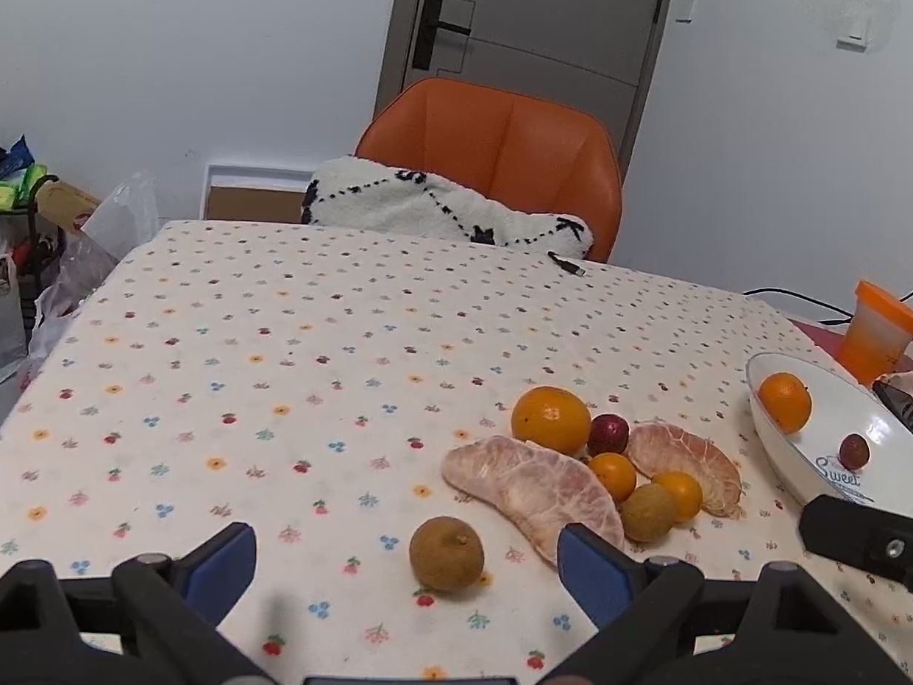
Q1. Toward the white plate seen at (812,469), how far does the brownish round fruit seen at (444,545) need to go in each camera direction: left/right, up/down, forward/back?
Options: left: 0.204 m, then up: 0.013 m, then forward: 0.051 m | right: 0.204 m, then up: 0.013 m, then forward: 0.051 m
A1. right: 0.204 m, then up: 0.013 m, then forward: 0.051 m

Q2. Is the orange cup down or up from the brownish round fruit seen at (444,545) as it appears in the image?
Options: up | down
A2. up

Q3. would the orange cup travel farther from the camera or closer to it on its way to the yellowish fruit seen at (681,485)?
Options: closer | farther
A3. closer

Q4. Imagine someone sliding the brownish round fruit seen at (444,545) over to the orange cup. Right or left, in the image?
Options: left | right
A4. right

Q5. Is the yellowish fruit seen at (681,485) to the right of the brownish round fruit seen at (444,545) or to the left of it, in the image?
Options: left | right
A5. right

